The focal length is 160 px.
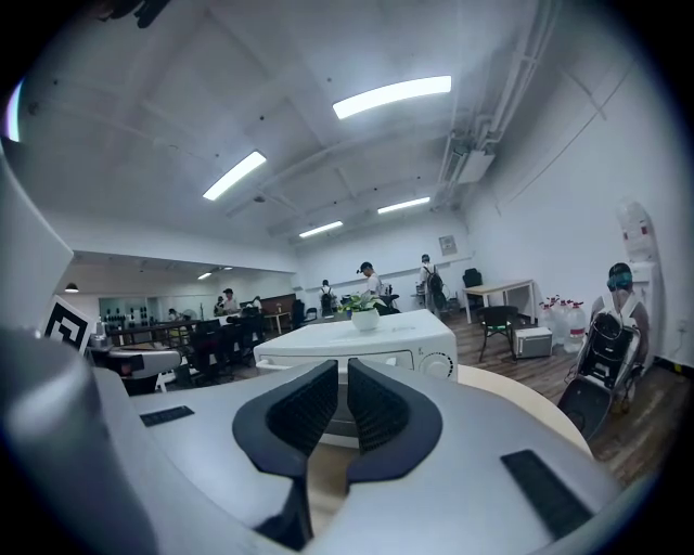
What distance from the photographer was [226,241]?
126.12 inches

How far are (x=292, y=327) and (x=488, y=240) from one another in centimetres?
611.3

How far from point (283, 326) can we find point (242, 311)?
9.887 feet

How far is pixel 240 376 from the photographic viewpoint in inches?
85.48

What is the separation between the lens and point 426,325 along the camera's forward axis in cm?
28.6

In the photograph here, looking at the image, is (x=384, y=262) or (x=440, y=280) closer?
(x=440, y=280)

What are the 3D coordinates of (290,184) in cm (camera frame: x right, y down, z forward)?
(-105.5, -188.2, 292.0)

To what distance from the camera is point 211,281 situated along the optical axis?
450.7cm

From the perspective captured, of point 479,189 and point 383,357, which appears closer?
point 383,357

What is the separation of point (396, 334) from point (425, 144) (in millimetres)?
3502

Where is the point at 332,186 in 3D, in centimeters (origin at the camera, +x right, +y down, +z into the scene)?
(-23.8, -202.5, 331.3)

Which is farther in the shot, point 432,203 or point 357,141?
point 432,203

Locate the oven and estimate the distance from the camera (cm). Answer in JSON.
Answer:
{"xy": [362, 345], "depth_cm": 26.5}

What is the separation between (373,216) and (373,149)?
7.205ft

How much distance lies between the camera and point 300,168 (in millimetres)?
2586

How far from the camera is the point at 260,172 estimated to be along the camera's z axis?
2.54m

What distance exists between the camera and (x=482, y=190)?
2.71 m

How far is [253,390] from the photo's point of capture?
6.3 cm
